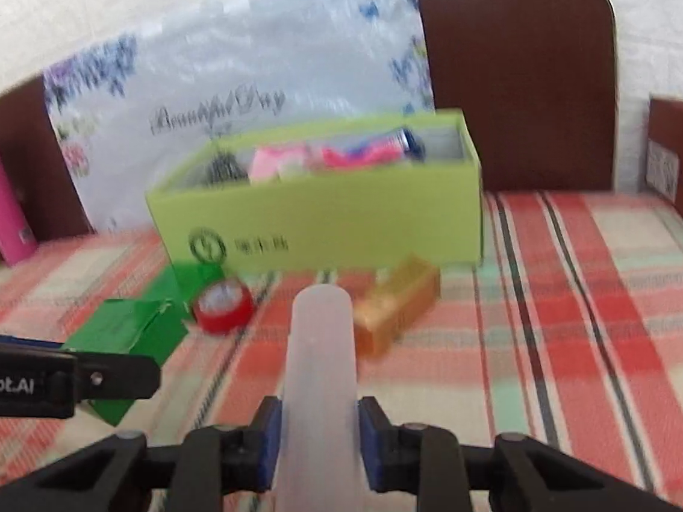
A grasp on the red round tin requires a jaw opening of about 47 mm.
Looking at the red round tin and the brown headboard, the one further back is the brown headboard.
Going straight from the open lime-green box at (327, 209) to the brown headboard at (515, 84) covers 252 mm.
Of the translucent white tube and the gold box at (397, 302), the more remote from the camera is the gold box.
